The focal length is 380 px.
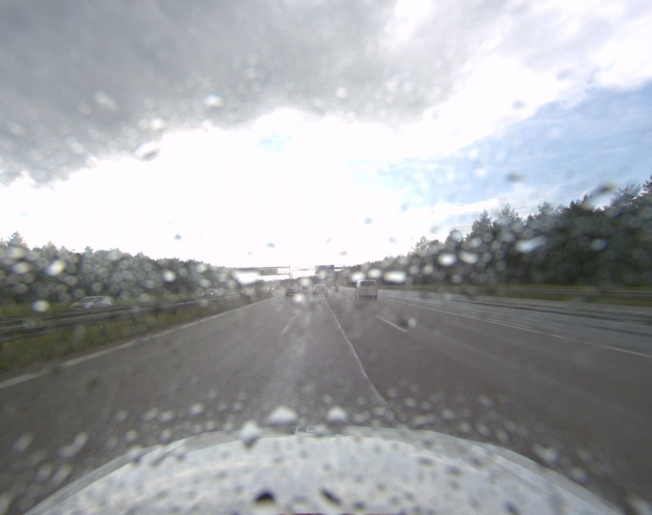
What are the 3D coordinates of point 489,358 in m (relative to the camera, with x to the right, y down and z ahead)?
(3.15, 1.95, 7.49)

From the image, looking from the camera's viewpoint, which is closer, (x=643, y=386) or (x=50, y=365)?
(x=643, y=386)

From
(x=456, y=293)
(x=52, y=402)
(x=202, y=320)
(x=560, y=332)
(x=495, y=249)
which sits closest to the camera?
(x=52, y=402)

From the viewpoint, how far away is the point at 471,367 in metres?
6.82

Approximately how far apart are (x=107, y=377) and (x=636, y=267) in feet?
129

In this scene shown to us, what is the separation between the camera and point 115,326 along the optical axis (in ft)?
45.1

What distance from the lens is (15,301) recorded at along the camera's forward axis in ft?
220

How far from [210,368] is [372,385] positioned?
3.09 m

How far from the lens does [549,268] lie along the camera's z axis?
4451 cm

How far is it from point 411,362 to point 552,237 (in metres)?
44.9

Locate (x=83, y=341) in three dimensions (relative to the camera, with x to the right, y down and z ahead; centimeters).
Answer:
(-632, 216, 962)

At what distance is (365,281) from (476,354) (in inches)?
1033

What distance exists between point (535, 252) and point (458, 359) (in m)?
44.9

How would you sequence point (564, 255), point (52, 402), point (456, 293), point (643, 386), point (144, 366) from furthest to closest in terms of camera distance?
point (456, 293) → point (564, 255) → point (144, 366) → point (643, 386) → point (52, 402)

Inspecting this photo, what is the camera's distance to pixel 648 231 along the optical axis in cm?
3215

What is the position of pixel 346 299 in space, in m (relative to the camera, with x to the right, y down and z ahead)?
(1.68, 3.77, 34.08)

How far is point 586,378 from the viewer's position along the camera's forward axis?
6038 millimetres

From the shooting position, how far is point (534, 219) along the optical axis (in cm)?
5154

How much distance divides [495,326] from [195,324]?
11243 mm

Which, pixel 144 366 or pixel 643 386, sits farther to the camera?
pixel 144 366

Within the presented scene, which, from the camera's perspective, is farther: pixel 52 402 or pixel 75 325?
pixel 75 325

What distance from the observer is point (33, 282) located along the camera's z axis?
219 feet

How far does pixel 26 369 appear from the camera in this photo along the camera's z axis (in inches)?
282
